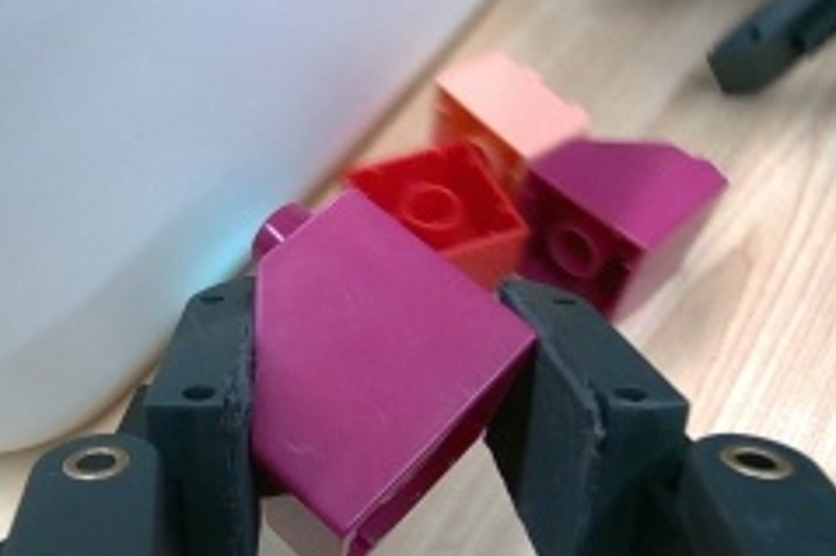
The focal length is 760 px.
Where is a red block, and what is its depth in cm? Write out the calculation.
Position in the image: (435, 187)
Edges: (406, 159), (524, 252)
Size in the image = sqrt((524 - 406)^2 + (252 - 159)^2) = 150 px
Real size ≈ 3.6 cm
Distance = focal length * real size / size in the image = 760 * 3.6 / 150 = 18.2 cm
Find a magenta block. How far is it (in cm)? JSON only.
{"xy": [390, 344], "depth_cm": 9.6}
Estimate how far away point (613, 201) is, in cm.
15.6
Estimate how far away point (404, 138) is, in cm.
21.2
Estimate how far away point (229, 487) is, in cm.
8.0
